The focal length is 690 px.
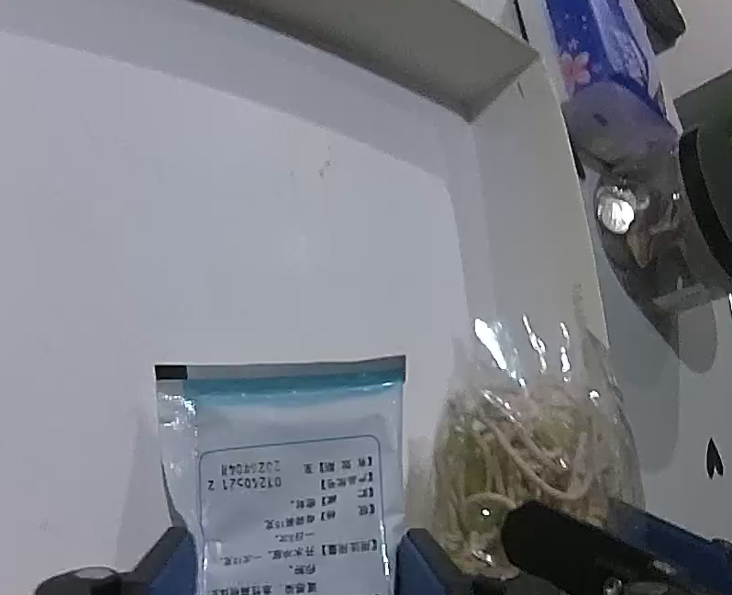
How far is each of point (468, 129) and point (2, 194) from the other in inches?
8.75

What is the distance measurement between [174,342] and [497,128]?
7.75 inches

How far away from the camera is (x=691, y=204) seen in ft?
1.105

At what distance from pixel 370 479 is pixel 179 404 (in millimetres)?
49

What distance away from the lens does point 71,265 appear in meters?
0.185

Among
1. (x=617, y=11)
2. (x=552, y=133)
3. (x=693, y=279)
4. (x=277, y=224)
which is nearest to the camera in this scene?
(x=277, y=224)

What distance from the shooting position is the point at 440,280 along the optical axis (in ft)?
0.914

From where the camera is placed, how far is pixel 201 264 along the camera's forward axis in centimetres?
21.2

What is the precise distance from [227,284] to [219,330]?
1.6cm

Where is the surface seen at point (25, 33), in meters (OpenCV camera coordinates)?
(-0.112, -0.094, 0.200)

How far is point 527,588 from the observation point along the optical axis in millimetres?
97

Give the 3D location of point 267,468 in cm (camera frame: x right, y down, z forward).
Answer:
(-2.2, 3.9, 15.1)

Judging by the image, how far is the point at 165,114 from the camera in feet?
0.733

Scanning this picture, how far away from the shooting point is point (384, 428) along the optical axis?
15.6 cm

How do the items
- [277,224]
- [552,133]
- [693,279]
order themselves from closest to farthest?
[277,224]
[552,133]
[693,279]

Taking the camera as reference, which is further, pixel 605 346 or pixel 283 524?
pixel 605 346

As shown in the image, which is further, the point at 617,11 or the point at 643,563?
the point at 617,11

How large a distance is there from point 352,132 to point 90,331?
141 millimetres

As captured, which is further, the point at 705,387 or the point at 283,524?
the point at 705,387

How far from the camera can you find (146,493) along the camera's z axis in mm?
175

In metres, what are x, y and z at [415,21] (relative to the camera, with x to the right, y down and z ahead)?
(0.024, -0.122, 0.284)

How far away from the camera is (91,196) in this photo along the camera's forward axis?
196 mm

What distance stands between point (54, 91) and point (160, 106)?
38mm
